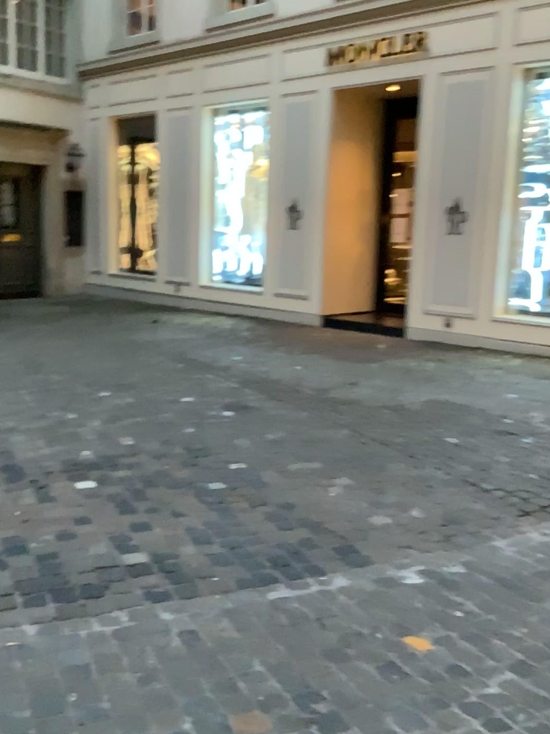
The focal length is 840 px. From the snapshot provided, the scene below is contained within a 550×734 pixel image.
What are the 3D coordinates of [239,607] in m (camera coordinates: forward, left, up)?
(2.87, 0.12, -0.83)

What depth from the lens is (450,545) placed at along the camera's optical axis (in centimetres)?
348

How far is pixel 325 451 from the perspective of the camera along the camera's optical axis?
185 inches

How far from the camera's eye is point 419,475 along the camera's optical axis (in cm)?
438

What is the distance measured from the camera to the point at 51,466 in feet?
14.1

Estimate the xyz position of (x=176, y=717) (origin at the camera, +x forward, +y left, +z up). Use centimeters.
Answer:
(220, 26, -93)

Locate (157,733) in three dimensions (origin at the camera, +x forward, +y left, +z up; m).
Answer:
(2.13, 0.30, -0.94)

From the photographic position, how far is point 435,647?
2.62m

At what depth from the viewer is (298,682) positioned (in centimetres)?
239

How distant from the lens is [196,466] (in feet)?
14.4

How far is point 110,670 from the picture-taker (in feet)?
7.99

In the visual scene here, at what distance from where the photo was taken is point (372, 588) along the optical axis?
305cm
